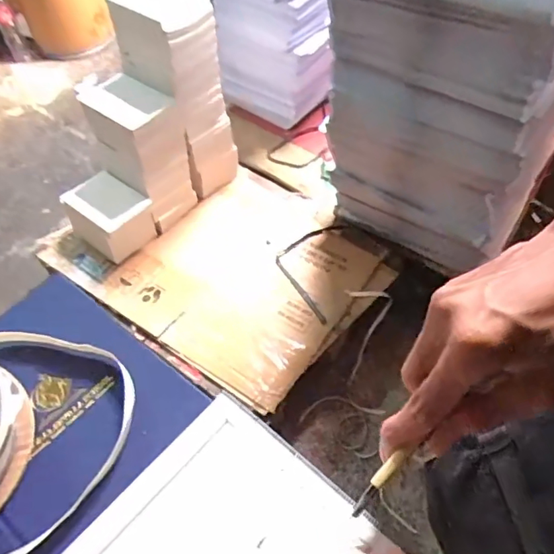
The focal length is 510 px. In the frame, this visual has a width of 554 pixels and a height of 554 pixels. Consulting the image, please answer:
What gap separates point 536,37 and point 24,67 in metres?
2.366

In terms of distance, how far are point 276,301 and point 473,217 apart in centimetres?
52.8

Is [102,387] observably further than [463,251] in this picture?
No

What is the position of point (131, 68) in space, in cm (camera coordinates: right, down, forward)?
(-40.1, -57.3, 140.7)

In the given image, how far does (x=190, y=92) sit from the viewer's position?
1342 mm

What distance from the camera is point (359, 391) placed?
4.474 ft

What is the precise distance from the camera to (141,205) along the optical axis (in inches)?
56.47

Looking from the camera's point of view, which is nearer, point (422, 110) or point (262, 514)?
point (262, 514)

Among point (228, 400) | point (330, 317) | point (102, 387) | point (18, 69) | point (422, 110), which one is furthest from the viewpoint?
point (18, 69)

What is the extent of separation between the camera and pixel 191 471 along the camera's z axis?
1.007ft

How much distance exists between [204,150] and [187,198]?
153 mm

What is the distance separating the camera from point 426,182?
1.197 metres

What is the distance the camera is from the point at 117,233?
1.426 m

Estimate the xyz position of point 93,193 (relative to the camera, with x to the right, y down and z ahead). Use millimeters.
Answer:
(-521, -238, 1455)

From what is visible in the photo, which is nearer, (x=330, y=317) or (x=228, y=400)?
(x=228, y=400)

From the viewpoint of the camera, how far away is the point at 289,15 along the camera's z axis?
1.592 meters

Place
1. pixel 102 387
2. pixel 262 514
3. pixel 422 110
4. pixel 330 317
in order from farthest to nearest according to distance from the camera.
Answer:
pixel 330 317 > pixel 422 110 > pixel 102 387 > pixel 262 514

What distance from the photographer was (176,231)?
4.991 feet

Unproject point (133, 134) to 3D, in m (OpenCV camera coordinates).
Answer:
(-0.362, -0.360, 1.294)

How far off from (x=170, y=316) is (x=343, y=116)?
67.5cm

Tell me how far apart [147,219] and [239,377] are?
0.560 m

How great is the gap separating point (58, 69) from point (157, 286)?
1.682m

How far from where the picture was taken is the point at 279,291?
1.378 metres
